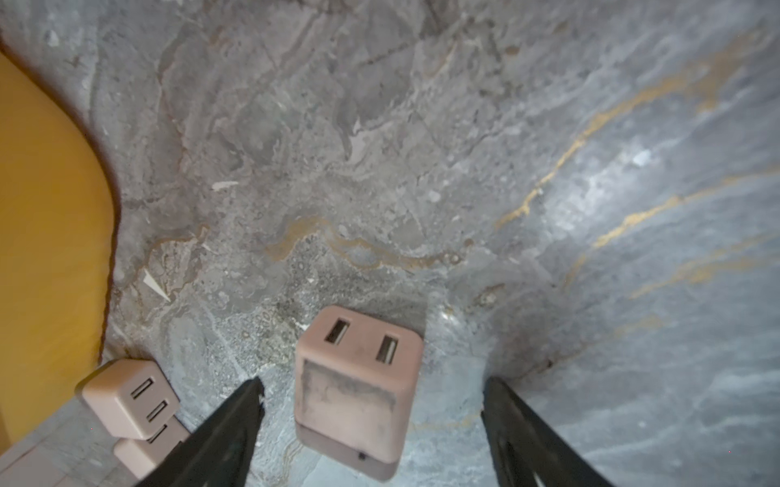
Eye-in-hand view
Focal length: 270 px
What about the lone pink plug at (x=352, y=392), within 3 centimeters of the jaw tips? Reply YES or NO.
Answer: YES.
